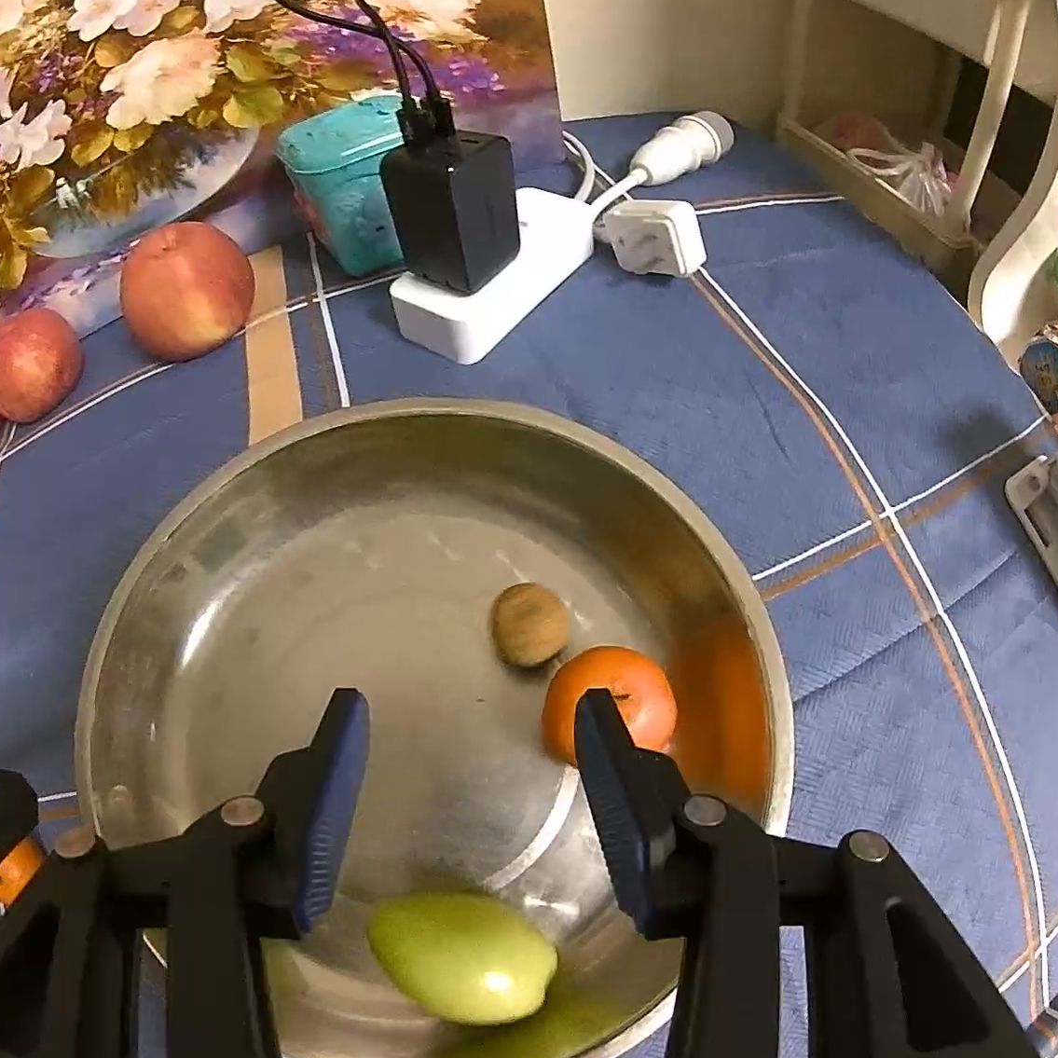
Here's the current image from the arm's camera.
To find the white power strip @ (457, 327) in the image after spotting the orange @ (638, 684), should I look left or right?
Left
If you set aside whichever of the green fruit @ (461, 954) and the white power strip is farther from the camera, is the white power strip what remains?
No
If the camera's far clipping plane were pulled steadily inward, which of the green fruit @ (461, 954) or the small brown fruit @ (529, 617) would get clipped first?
The small brown fruit
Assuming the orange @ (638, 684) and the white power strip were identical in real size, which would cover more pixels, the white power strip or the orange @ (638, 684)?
The orange
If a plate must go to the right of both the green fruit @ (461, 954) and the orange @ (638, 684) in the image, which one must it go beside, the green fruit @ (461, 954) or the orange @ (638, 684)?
The orange
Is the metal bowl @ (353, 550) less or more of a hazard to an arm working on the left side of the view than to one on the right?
More
